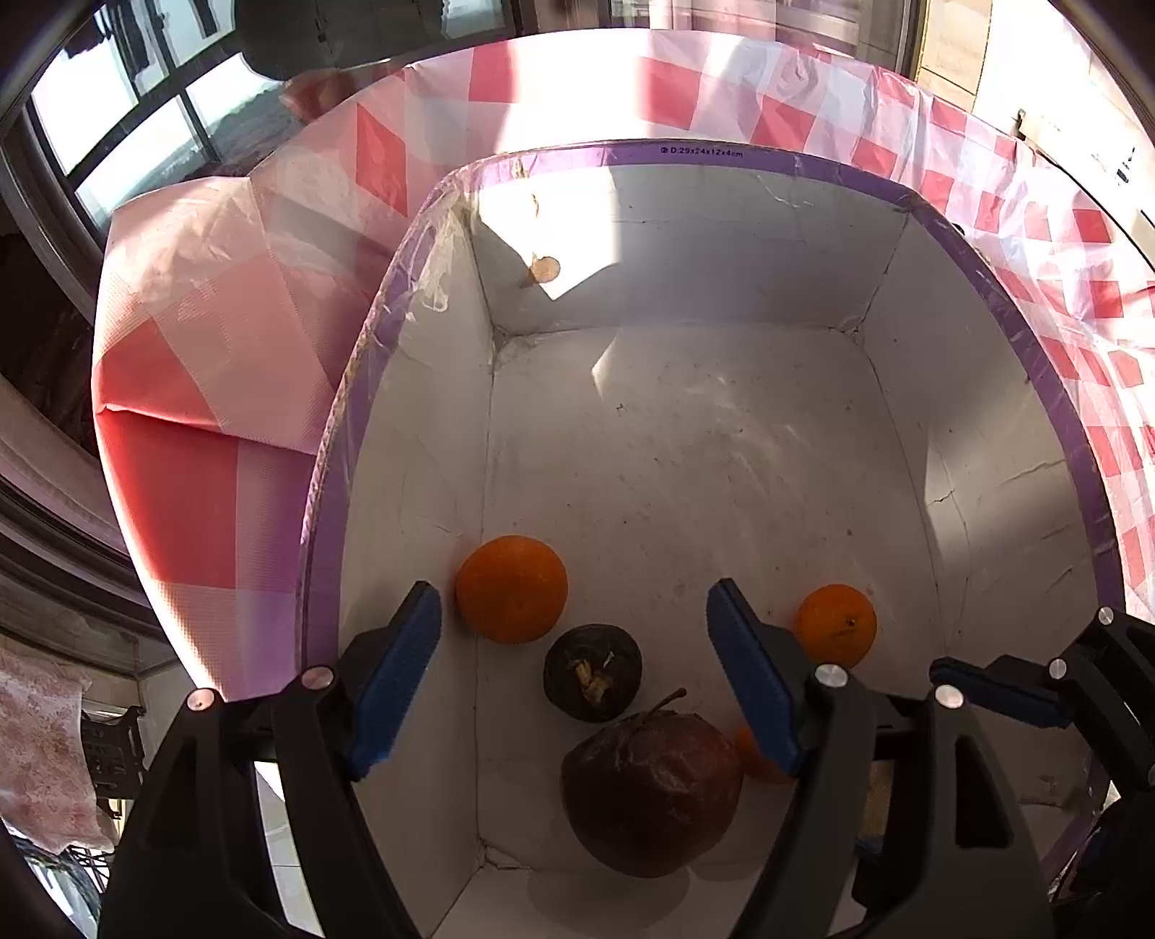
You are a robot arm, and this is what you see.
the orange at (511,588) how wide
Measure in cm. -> My estimate is 4.4 centimetres.
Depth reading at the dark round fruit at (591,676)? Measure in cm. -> About 16.0 centimetres from the camera.
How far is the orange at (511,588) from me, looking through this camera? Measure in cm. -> The orange at (511,588) sits about 16.6 centimetres away.
